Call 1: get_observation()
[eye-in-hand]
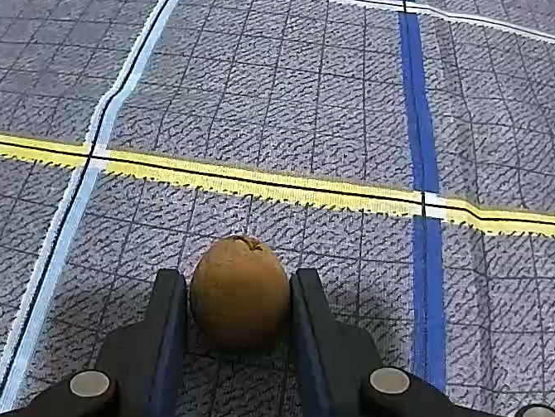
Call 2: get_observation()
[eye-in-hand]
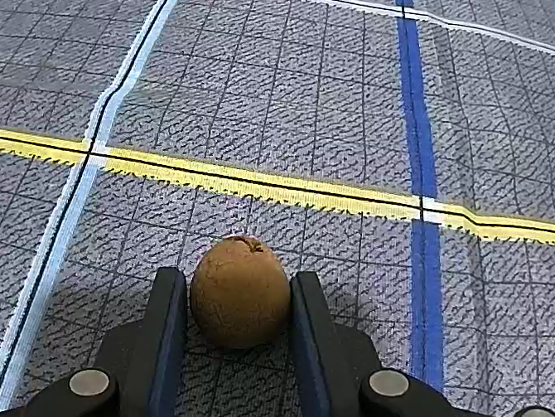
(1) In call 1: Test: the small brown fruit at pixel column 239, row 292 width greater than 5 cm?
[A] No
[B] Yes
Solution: A
